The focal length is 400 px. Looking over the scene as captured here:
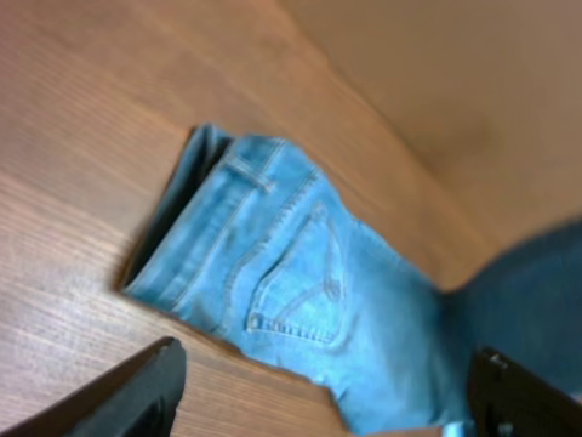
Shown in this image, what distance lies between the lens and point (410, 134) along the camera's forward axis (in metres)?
0.68

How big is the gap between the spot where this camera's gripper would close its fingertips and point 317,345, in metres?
0.35

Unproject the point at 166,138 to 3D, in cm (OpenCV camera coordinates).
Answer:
(-11.9, -7.7, 39.4)

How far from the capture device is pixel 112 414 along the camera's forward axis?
6.8cm

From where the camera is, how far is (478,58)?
0.51m

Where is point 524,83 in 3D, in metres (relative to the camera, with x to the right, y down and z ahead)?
(0.326, -0.189, 0.518)

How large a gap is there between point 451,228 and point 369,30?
0.41 m

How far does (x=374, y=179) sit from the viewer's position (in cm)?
61.1

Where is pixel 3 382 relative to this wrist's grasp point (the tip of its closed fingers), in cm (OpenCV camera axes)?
(-20.2, 7.7, 18.9)

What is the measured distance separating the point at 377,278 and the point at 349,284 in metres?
0.06

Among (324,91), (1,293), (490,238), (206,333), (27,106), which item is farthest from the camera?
(490,238)

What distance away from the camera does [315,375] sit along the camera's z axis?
0.44m

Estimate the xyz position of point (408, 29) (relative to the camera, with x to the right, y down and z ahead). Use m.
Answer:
(0.156, -0.251, 0.509)

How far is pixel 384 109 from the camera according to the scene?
0.65 metres

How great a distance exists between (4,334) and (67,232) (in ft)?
0.27

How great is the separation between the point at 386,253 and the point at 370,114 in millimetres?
231

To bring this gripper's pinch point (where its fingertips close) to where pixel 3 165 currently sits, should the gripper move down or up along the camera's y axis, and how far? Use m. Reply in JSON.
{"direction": "up", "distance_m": 0.072}

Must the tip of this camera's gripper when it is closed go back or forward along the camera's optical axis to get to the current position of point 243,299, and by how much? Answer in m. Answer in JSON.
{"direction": "forward", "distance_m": 0.274}

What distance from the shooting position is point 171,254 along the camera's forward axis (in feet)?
1.08

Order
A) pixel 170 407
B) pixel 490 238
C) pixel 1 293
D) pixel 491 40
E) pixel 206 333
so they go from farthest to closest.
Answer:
pixel 490 238
pixel 491 40
pixel 206 333
pixel 1 293
pixel 170 407

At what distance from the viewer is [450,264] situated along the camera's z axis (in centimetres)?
72.6

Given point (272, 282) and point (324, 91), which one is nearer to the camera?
point (272, 282)

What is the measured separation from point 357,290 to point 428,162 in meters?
0.36

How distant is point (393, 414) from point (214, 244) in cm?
33.8

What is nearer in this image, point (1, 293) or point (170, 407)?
point (170, 407)

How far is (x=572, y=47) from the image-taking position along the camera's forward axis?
17.91 inches

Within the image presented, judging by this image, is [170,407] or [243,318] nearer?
[170,407]
